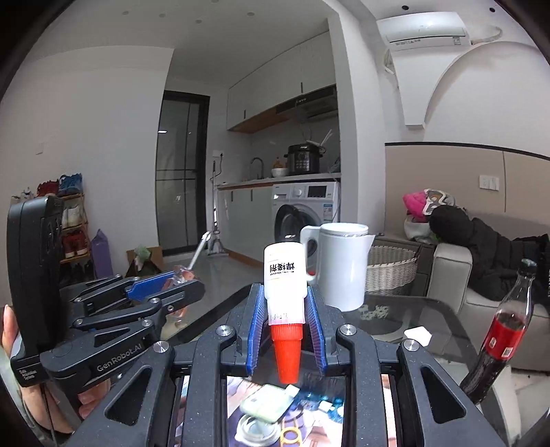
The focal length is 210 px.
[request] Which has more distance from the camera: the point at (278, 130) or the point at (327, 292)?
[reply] the point at (278, 130)
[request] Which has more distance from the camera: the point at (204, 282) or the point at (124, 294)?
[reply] the point at (204, 282)
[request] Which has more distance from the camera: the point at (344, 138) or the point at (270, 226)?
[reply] the point at (270, 226)
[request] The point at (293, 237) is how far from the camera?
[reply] about 5.3 ft
